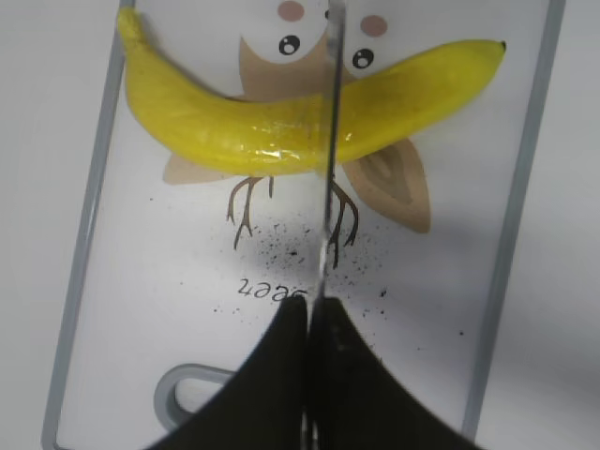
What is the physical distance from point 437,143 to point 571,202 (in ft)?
0.26

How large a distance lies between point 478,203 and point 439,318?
0.208ft

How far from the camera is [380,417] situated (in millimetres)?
69

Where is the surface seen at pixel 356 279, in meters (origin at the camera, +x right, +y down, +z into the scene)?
(0.029, 0.037, 0.244)

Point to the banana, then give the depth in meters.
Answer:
(235, 123), 0.210 meters

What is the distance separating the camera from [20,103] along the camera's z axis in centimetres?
24.8

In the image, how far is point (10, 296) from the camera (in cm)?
25.4

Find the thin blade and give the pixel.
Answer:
[330,141]

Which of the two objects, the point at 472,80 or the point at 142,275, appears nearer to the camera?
the point at 472,80

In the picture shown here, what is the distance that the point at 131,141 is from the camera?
24.4 centimetres

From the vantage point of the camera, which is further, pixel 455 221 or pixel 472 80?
pixel 455 221

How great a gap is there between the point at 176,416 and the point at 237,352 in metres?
0.05

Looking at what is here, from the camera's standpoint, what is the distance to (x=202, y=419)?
68 millimetres

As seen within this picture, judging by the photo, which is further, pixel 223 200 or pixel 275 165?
pixel 223 200

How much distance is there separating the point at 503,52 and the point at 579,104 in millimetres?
56

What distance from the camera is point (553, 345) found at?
9.79 inches

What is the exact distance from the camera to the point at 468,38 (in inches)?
9.39

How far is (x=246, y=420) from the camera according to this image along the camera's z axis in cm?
6.8

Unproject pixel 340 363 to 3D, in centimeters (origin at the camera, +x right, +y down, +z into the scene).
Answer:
(0.7, 2.8, 8.6)
